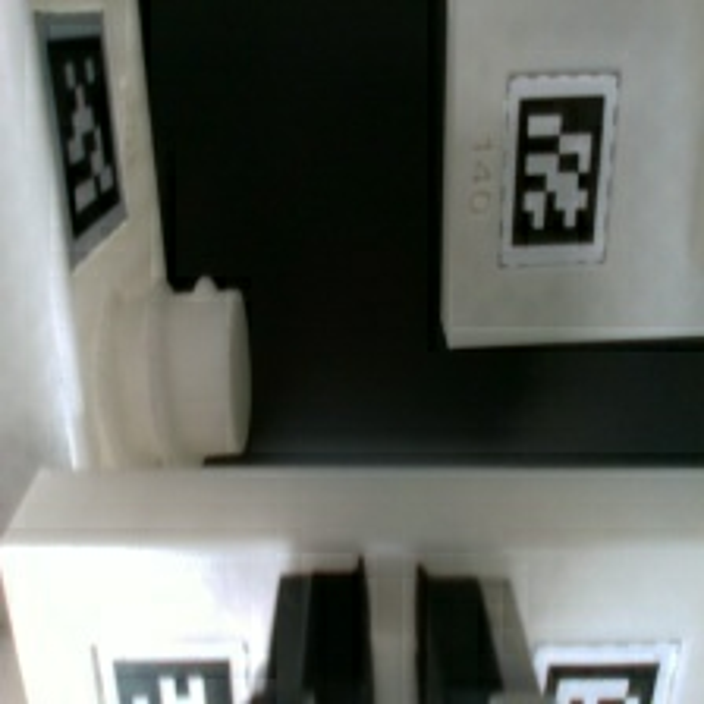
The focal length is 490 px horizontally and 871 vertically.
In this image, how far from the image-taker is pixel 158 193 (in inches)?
5.08

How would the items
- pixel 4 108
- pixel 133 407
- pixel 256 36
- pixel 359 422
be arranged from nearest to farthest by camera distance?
pixel 4 108 < pixel 133 407 < pixel 256 36 < pixel 359 422

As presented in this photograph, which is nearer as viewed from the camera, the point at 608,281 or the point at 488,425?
the point at 608,281

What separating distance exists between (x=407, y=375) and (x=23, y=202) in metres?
0.09

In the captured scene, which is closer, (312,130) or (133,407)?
(133,407)

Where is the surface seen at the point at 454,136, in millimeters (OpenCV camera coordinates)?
(22, -27, 115)

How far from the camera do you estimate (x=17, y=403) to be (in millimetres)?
85

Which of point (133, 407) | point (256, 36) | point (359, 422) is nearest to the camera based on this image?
point (133, 407)

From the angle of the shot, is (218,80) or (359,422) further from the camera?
(359,422)

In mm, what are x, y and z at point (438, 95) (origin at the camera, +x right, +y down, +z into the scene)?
(21, -36, 125)

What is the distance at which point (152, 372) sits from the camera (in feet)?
0.32

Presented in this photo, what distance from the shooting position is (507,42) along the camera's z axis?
11.1 centimetres

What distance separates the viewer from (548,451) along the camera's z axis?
147mm

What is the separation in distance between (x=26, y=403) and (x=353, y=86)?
0.08m

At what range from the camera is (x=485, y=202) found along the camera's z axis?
11.8cm

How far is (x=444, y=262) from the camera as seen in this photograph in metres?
0.13

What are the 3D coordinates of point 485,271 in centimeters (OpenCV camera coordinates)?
(3.1, -1.0, 12.1)

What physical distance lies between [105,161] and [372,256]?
0.211 ft

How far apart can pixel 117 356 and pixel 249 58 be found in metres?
0.05

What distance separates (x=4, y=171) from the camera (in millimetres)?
78

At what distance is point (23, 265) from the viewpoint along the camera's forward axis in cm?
8.2

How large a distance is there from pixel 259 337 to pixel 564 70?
8.5 centimetres

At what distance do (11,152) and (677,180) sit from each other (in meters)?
0.14
